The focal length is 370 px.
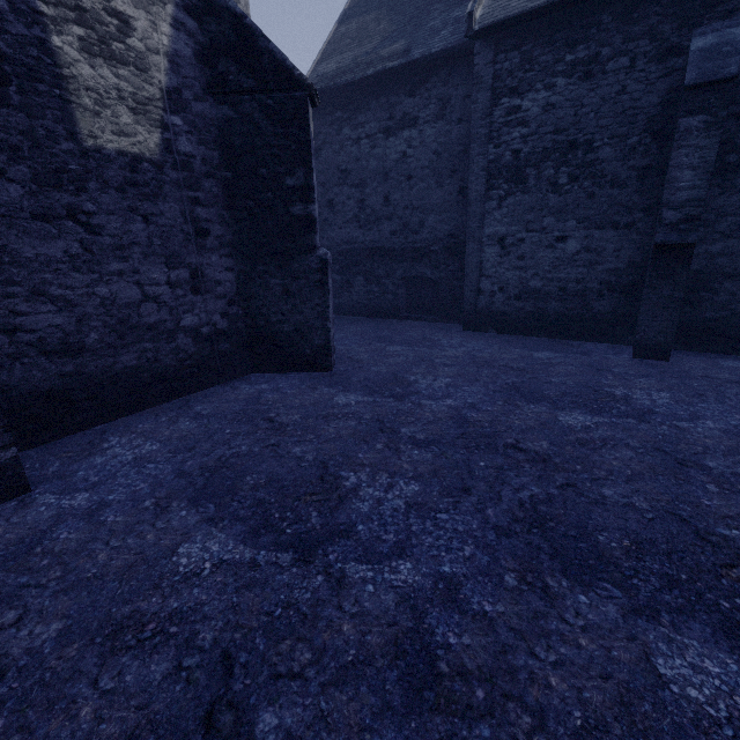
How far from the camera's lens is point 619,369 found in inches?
275

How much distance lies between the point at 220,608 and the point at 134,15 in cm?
720

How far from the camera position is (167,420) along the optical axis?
5.46 metres

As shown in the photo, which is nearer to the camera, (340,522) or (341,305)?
(340,522)

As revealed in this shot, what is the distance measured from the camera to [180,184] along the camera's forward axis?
5809mm

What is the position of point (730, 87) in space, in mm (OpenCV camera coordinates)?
(5886, -4620, 6047)

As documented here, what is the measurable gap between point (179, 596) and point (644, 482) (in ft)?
13.9

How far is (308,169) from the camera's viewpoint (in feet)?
20.6

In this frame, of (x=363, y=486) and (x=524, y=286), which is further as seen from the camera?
(x=524, y=286)

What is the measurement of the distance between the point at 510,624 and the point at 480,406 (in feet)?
11.5

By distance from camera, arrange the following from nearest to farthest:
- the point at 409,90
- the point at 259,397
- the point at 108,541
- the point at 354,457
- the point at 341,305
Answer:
the point at 108,541, the point at 354,457, the point at 259,397, the point at 409,90, the point at 341,305

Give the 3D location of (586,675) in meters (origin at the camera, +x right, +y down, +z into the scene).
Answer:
(1.20, 1.70, 2.05)

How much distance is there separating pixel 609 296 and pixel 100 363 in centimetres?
1005

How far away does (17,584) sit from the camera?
2756mm

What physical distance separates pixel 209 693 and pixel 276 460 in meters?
2.38

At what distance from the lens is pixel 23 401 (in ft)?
15.2

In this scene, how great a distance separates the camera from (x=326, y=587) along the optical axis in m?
2.64

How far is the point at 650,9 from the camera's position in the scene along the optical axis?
6.96m

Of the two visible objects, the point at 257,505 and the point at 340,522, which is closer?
the point at 340,522

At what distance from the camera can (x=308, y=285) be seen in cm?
693

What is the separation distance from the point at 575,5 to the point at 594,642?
10824mm

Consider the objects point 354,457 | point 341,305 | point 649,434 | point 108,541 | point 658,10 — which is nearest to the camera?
point 108,541

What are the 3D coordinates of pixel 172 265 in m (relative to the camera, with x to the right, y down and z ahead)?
(-3.14, -1.66, 5.89)
